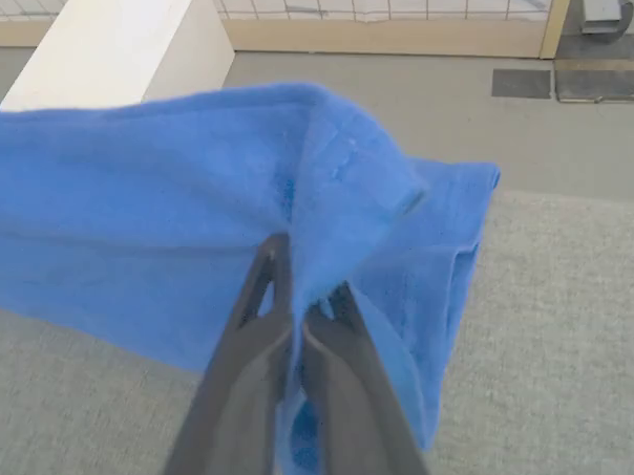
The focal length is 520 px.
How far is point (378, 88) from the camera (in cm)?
75.6
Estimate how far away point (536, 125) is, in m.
0.655
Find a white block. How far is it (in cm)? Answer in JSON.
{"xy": [132, 48], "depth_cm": 69.8}
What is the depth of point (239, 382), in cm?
6.9
